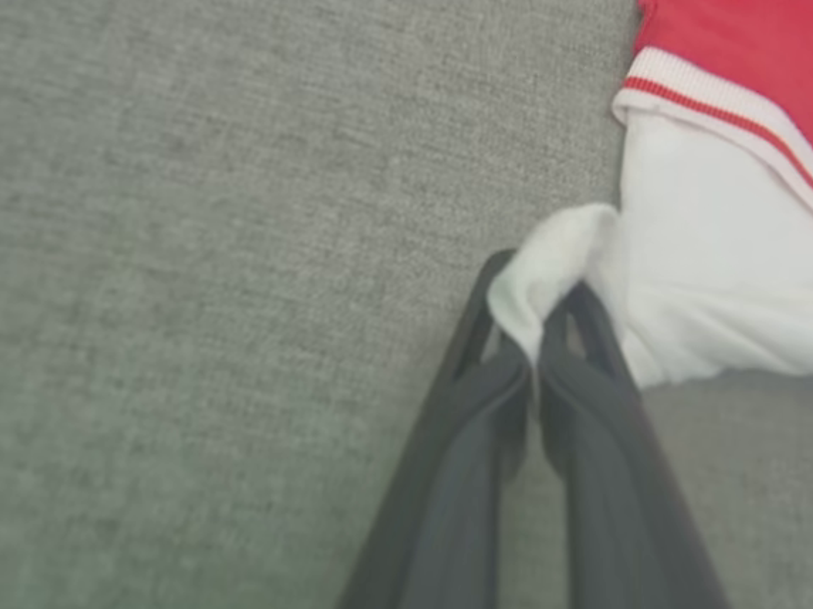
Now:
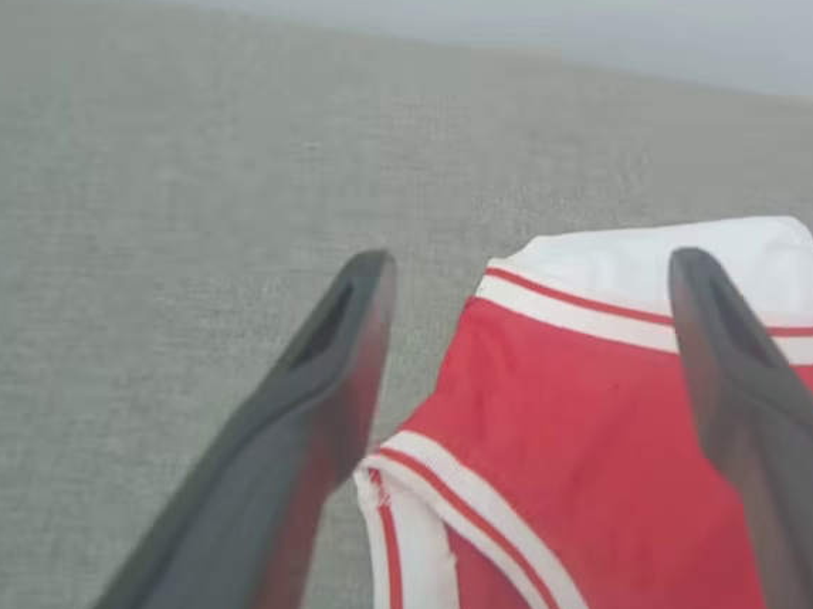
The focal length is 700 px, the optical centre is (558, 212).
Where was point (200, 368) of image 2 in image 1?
out of view
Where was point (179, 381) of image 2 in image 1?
out of view
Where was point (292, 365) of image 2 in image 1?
on the gripper
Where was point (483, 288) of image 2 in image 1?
out of view
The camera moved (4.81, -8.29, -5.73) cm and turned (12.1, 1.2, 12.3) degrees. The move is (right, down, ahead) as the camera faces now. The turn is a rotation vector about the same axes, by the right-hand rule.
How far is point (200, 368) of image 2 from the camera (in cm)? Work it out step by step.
Match in image 1: out of view, so can't triangulate
Estimated depth: about 23.4 cm
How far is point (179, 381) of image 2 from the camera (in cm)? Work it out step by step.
Match in image 1: out of view, so can't triangulate
Estimated depth: about 23.0 cm
